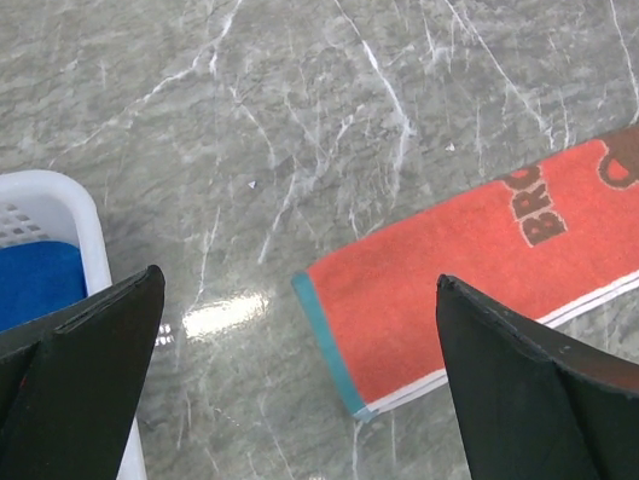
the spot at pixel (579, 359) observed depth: 8 centimeters
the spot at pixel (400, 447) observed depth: 36 centimeters
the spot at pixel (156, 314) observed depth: 14 centimeters
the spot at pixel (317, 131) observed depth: 41 centimeters
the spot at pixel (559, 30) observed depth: 46 centimeters
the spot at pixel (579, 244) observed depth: 40 centimeters
